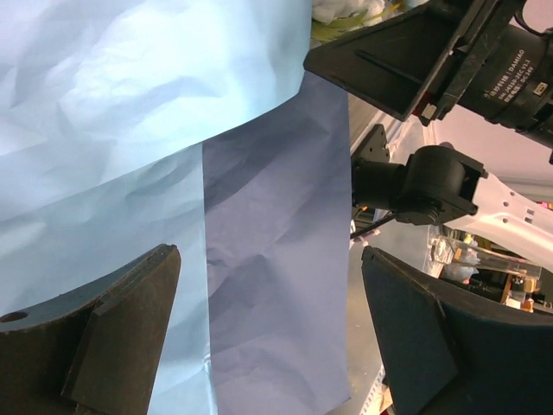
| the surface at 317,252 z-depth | 34 centimetres |
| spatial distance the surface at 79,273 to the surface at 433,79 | 25 centimetres |
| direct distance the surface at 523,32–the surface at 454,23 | 5 centimetres |
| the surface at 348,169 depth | 37 centimetres |
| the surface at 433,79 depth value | 21 centimetres |
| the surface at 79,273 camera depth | 22 centimetres |
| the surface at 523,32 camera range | 20 centimetres |
